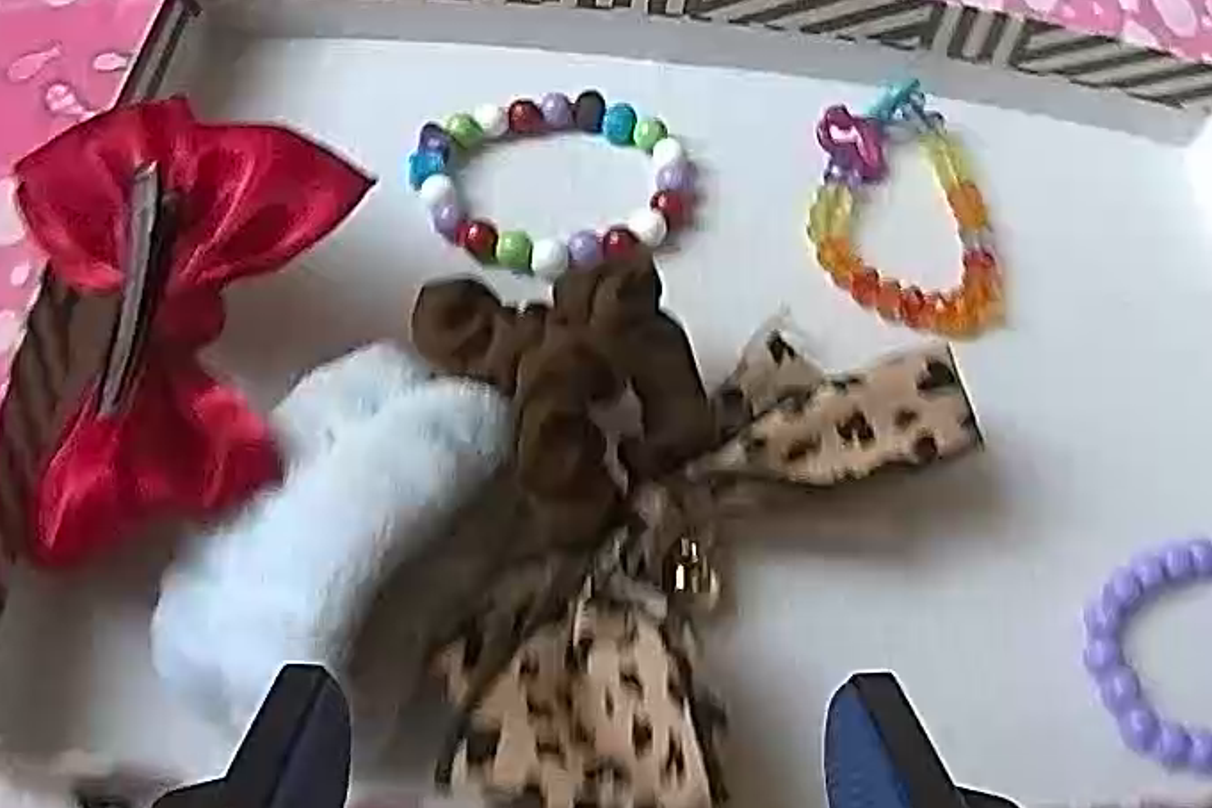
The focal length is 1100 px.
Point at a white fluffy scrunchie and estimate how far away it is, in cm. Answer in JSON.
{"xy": [394, 442], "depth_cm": 19.8}
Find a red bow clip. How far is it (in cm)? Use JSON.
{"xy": [155, 209], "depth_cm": 20.5}
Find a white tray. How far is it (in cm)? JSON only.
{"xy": [1154, 387], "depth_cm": 27.2}
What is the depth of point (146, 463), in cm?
18.9
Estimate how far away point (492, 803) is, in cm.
17.1
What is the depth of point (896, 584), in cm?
23.6
